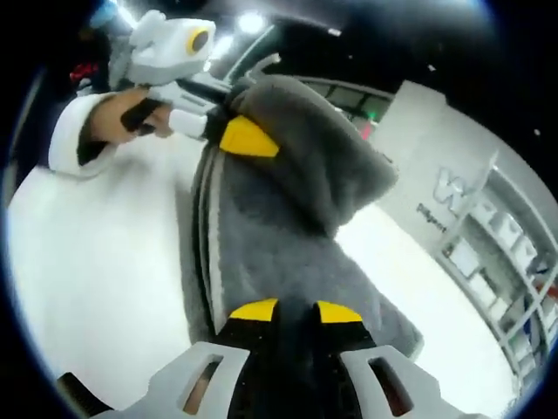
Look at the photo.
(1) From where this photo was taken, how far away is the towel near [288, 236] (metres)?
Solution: 0.156 meters
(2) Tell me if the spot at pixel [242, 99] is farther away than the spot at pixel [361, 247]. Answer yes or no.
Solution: No
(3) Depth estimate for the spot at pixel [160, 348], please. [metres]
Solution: 0.064 meters
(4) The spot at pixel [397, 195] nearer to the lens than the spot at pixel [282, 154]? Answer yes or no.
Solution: No
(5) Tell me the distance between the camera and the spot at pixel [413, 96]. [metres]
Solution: 1.797 meters
